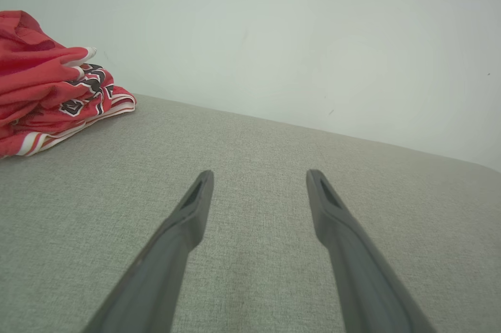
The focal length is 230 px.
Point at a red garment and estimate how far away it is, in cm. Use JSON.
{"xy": [29, 95], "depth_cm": 22.6}
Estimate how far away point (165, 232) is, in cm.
7.4
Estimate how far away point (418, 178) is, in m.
0.395
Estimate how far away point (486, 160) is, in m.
0.741
